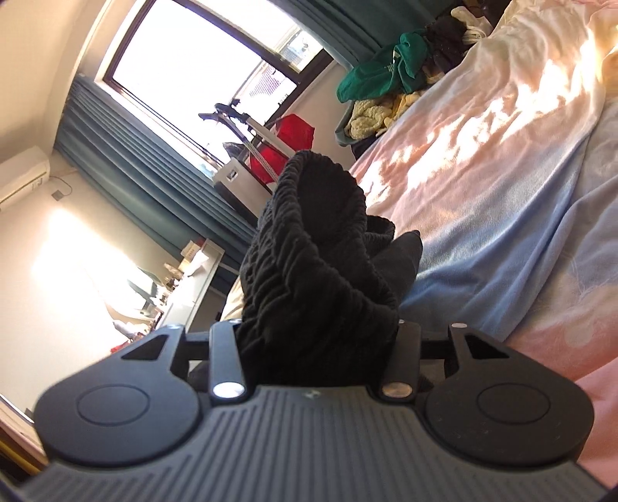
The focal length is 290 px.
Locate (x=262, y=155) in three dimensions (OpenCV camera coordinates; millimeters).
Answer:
(-252, -410, 1331)

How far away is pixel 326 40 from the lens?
1.30 metres

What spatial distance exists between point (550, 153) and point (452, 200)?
0.481ft

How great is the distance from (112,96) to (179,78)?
0.53 metres

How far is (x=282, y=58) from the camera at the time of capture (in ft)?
5.13

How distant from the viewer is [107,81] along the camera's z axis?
157.5 centimetres

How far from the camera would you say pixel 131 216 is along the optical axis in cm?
196.0

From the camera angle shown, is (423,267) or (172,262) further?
(172,262)

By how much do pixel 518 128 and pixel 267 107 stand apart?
1762 millimetres

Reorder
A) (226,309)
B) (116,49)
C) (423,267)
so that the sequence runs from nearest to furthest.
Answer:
(423,267)
(226,309)
(116,49)

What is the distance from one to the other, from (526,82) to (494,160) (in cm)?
18.5

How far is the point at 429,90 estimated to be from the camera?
1.756 feet

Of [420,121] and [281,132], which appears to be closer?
[420,121]

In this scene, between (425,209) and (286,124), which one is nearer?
(425,209)

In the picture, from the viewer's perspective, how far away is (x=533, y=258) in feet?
0.61

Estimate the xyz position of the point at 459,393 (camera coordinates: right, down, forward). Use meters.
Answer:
(0.032, 0.034, 0.051)

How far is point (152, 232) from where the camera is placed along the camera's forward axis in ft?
6.67

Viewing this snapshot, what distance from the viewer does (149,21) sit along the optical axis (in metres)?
1.37

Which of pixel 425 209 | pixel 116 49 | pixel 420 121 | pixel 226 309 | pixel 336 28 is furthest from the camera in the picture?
pixel 116 49

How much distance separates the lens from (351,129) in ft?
4.64

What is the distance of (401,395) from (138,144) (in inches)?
85.20

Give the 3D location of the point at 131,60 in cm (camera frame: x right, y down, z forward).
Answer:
(-140.5, -137.1, 154.0)

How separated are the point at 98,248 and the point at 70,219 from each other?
34.5 cm
